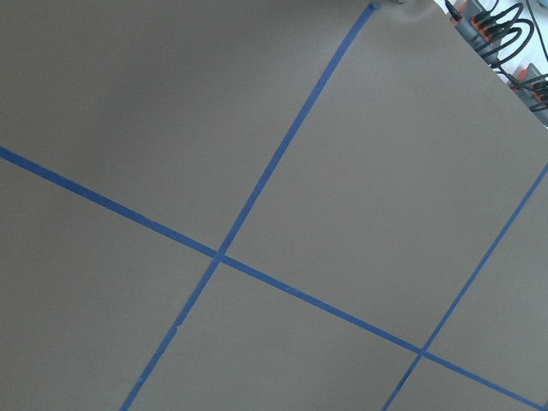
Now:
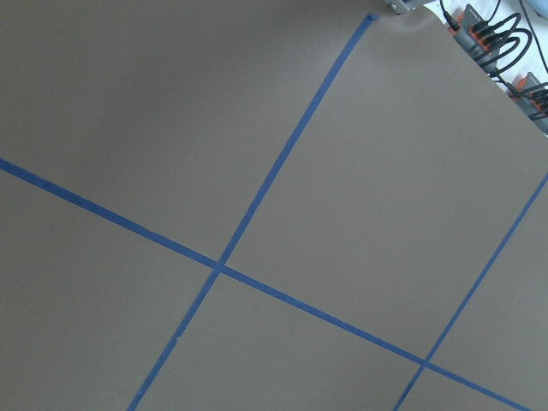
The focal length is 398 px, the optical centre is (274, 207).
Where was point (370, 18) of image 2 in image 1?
[371, 7]
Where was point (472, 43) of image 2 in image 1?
[473, 33]
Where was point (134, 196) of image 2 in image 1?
[134, 185]
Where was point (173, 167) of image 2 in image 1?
[173, 156]
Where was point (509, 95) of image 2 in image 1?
[510, 86]
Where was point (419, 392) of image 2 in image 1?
[416, 381]
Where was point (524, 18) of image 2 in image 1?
[526, 8]
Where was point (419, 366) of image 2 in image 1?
[416, 355]
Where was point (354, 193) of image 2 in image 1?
[353, 183]
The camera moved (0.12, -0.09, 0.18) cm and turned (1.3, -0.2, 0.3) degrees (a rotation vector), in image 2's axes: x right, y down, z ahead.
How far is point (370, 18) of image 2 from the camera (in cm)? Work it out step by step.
Match in image 1: (371, 7)
Lens distortion: small
With the camera's turn undone = (371, 7) rotated by (-1.3, 0.2, -0.3) degrees = (370, 18)
Disparity in x = 370 − 370 = 0 px, too small to triangulate
Estimated depth ≈ 46.7 cm
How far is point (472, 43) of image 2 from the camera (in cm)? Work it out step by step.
Match in image 1: (473, 33)
Lens distortion: small
With the camera's turn undone = (473, 33) rotated by (-1.3, 0.2, -0.3) degrees = (472, 42)
Disparity in y = 42 − 43 = -1 px, too small to triangulate
Estimated depth ≈ 60.7 cm
